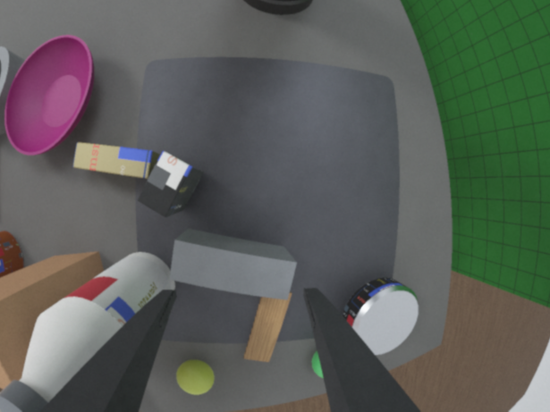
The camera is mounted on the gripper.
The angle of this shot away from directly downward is 10°.
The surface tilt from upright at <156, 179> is 90°.
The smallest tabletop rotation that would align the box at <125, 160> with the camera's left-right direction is 9°.
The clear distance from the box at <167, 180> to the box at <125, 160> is 0.9 centimetres.
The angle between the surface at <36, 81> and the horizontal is 38°.
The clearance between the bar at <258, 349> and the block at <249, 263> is 1.2 centimetres.
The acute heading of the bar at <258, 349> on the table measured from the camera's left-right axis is 76°.
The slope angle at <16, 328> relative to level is 90°.
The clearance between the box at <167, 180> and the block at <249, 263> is 1.7 centimetres.
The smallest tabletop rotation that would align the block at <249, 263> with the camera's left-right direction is 12°.
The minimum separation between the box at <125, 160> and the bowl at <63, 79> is 1.5 centimetres.
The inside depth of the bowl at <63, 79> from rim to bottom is 3.4 centimetres.
